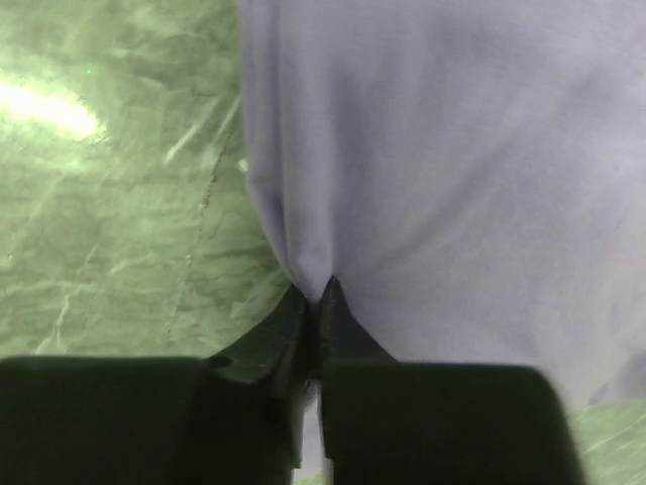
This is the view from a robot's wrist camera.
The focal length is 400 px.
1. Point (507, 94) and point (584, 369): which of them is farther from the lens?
point (584, 369)
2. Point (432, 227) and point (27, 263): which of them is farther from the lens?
point (432, 227)
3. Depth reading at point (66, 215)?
0.115 meters
